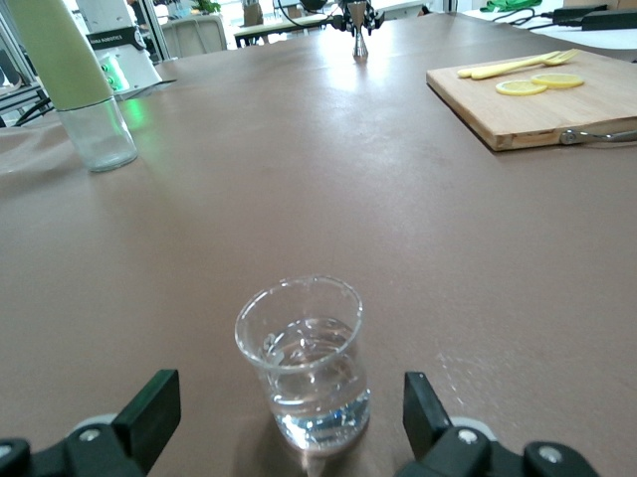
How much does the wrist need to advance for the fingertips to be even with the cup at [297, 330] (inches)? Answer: 1.6 in from the fingertips.
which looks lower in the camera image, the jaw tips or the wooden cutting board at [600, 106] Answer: In the camera image, the jaw tips appear lower than the wooden cutting board at [600, 106].
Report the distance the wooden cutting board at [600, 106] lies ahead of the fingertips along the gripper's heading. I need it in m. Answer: I'd say 0.242 m.
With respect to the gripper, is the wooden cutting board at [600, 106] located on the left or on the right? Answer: That's right.
